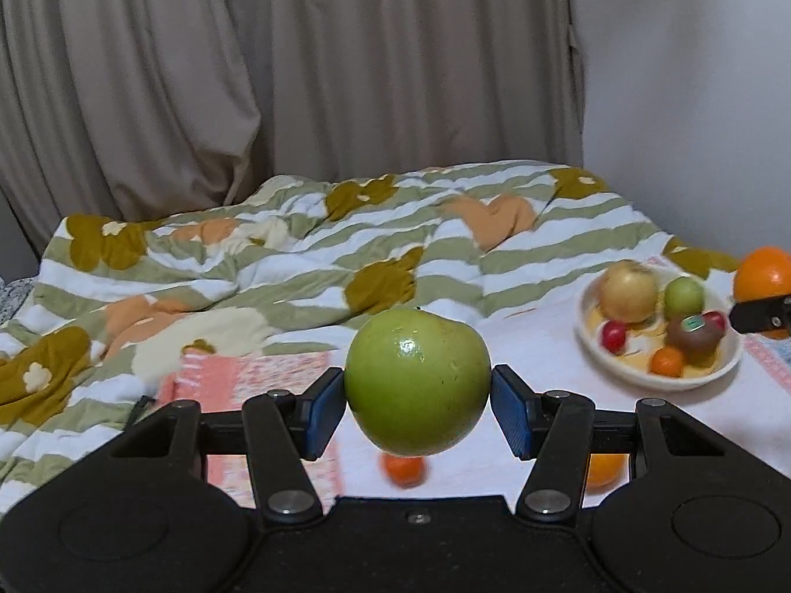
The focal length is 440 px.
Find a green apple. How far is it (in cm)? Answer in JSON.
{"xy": [417, 372], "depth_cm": 12.9}
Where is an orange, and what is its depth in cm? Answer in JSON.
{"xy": [767, 272], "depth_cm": 19.1}
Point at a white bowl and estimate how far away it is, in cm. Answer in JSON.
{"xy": [731, 345], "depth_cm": 37.4}
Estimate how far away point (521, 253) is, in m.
0.96
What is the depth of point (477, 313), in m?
0.77
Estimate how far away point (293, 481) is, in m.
0.07
